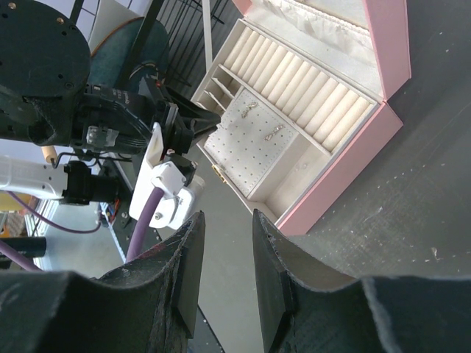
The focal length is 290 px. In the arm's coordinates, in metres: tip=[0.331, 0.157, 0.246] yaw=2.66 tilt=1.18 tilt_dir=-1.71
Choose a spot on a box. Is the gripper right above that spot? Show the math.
Box: at (302, 79)
Spot straight below the gripper: (358, 226)
Gap right in the image ≈ -0.029 m
Gap up in the image ≈ 0.162 m
Image right, in the arm's axes = (cos(yaw), sin(yaw)) = (cos(2.66), sin(2.66)) = (-0.886, 0.463)
Image up, in the arm's axes = (-sin(yaw), cos(yaw)) = (-0.463, -0.886)
Move = gap right × image right + gap up × image up = -0.029 × (-0.886, 0.463) + 0.162 × (-0.463, -0.886) = (-0.049, -0.157) m
Target = tip + move = (0.331, 0.157) + (-0.049, -0.157) = (0.282, 0.000) m
Distance to move = √((-0.049)² + (-0.157)²) = 0.164 m
Lined up (within 0.02 m)? 0.164 ≥ 0.02, so no
